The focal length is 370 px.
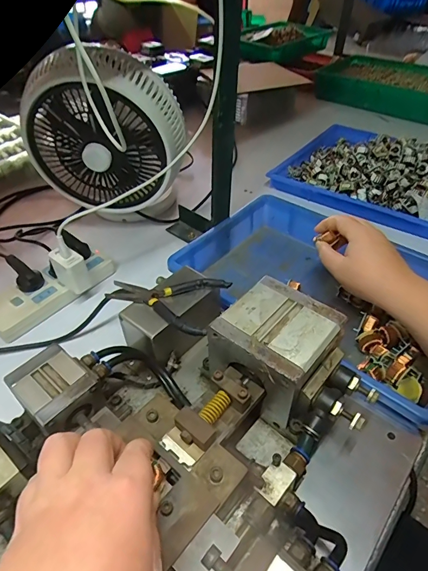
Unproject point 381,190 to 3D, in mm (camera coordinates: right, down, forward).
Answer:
(308, -174, 684)

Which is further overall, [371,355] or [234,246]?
[234,246]

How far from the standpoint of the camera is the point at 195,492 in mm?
265

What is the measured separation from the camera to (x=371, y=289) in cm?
40.3

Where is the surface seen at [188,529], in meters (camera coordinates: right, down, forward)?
(-0.017, 0.164, 0.250)

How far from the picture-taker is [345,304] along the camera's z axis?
522 mm

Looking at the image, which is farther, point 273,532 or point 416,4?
point 416,4

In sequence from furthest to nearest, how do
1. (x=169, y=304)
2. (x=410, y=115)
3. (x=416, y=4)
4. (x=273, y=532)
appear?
(x=416, y=4) > (x=410, y=115) > (x=169, y=304) > (x=273, y=532)

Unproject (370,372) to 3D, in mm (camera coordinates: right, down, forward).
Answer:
(177, 99, 420)

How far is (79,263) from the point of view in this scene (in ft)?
1.64

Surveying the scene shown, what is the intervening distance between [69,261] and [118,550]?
391 mm

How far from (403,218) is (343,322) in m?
0.40

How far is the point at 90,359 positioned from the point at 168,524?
0.16 m

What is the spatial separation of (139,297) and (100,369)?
85 millimetres

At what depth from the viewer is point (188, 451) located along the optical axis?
11.47 inches

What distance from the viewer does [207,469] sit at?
0.928 feet

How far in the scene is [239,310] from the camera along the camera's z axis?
13.65 inches

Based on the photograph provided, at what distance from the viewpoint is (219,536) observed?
0.25m

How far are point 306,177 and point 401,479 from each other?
591mm

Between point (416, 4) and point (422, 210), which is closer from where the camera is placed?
point (422, 210)

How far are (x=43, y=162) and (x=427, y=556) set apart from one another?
73.0 centimetres

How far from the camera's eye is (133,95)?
489 mm

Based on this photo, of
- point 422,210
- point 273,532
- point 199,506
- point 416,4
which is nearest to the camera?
point 199,506
